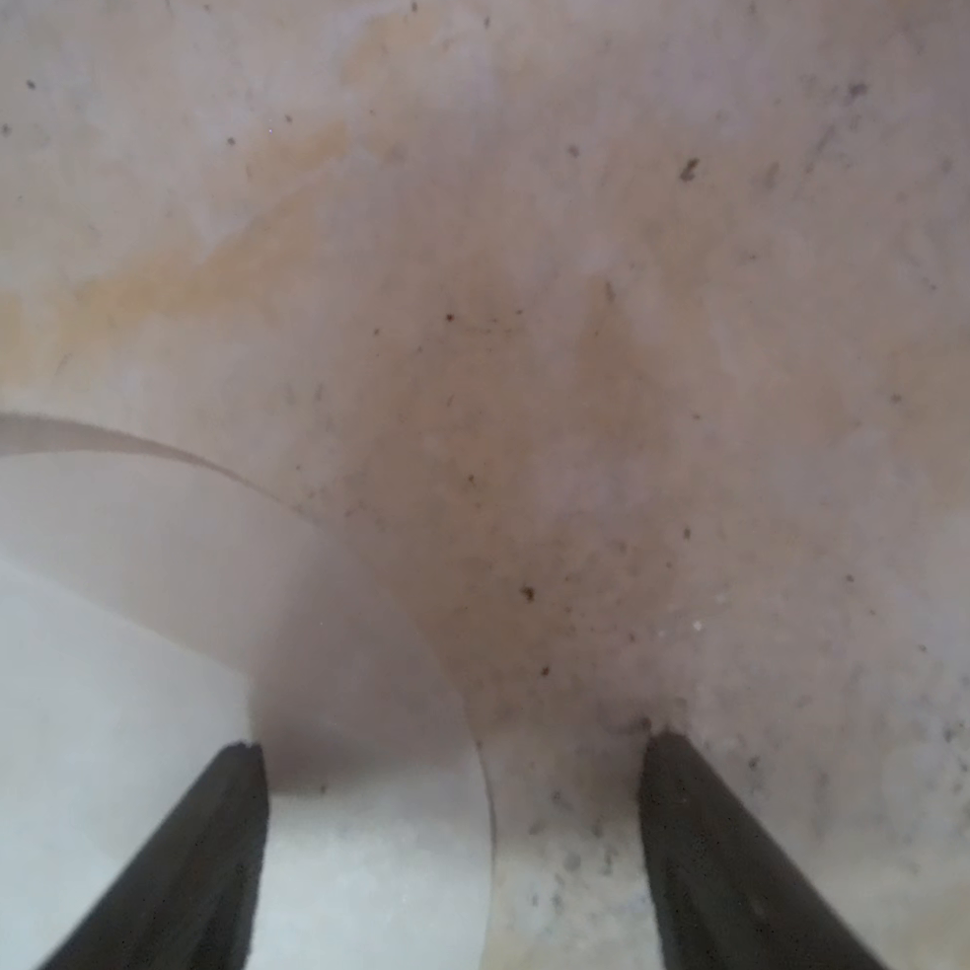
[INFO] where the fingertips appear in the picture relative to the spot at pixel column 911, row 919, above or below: Above.
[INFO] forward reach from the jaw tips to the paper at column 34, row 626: 16 millimetres.
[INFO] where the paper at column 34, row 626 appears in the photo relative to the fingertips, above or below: Above.
